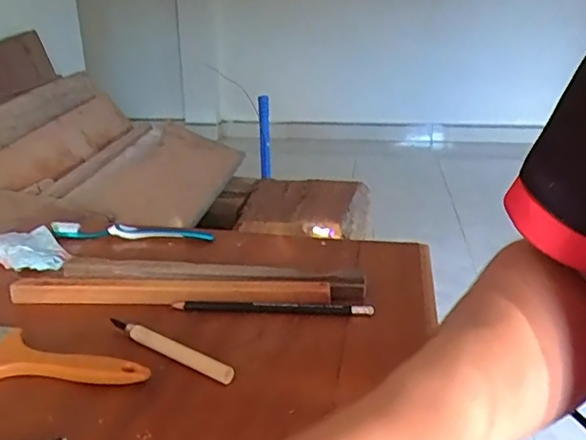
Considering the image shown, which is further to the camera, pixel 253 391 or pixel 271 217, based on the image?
pixel 271 217

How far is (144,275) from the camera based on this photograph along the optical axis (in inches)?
20.30

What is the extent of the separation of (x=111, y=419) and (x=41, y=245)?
0.300m

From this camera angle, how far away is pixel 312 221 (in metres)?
1.335

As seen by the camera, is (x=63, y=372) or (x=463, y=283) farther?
(x=463, y=283)

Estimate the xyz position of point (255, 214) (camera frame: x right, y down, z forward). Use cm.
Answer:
(-9.0, -1.2, 133.1)

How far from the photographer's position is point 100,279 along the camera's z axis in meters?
0.512

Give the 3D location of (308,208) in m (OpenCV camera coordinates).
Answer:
(0.039, -0.030, 1.402)

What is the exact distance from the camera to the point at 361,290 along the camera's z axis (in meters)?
0.506

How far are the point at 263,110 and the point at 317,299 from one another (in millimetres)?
1361

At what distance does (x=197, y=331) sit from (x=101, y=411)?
0.110m

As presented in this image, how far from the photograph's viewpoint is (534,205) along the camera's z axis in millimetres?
313

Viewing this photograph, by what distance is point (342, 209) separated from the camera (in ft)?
4.715

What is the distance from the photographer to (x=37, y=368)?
0.405m

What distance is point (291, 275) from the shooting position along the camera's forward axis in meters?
0.513

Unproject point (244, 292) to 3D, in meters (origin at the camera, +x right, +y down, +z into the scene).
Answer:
(-0.044, 0.065, 0.495)

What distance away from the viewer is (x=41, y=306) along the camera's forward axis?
50.6 cm

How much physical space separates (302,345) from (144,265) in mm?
179

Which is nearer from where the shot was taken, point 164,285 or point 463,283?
point 164,285

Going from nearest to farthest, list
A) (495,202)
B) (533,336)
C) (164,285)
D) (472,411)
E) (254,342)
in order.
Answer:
(472,411)
(533,336)
(254,342)
(164,285)
(495,202)

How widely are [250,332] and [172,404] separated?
0.102 m

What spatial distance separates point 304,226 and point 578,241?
1.001 m

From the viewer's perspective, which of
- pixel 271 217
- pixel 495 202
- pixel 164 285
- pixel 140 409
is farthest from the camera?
pixel 495 202
